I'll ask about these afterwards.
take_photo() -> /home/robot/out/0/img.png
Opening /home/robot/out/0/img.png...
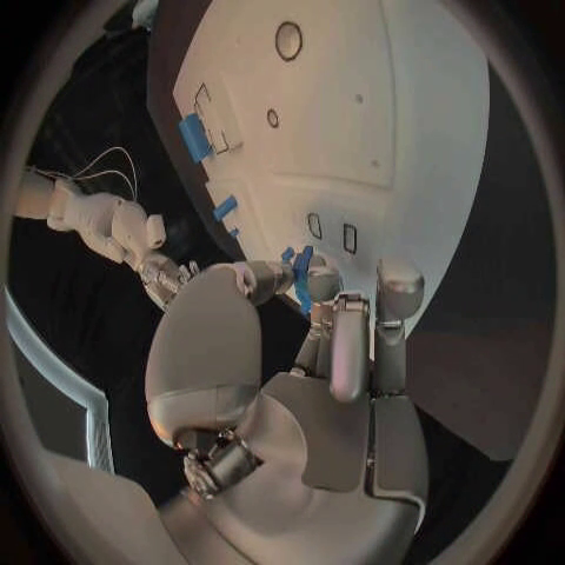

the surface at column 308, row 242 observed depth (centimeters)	17.5
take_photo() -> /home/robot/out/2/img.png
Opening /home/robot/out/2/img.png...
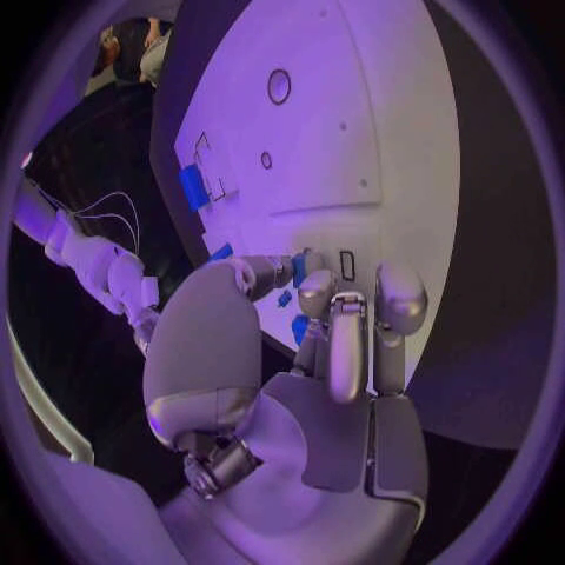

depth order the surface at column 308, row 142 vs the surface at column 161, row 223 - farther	surface at column 161, row 223
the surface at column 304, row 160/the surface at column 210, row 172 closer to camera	surface at column 304, row 160
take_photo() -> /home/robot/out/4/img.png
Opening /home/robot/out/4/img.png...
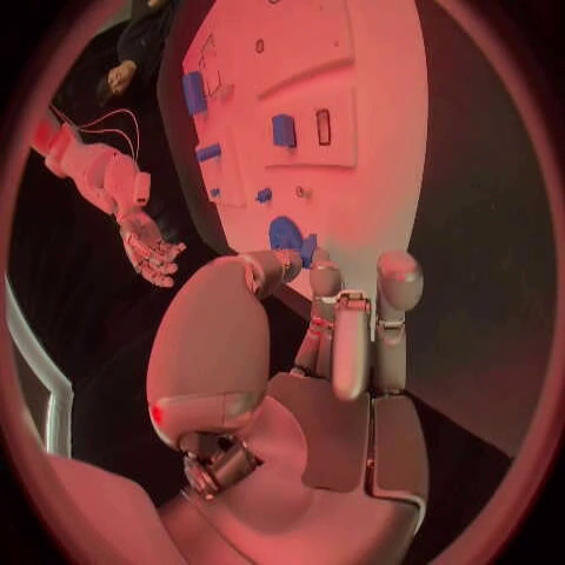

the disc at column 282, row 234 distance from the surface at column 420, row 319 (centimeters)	18.2
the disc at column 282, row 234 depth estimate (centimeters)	20.2
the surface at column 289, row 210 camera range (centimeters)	19.2
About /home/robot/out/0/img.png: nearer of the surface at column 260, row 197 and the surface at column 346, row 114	surface at column 346, row 114
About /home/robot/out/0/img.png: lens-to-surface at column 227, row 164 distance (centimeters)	20.2
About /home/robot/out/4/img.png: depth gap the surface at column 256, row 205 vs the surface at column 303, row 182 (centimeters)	8.1
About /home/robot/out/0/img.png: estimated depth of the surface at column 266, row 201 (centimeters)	19.0
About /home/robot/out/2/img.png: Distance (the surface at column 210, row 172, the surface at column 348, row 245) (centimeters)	17.8
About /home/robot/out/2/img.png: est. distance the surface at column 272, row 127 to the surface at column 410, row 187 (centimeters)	10.7
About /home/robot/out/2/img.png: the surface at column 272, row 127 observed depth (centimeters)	10.6
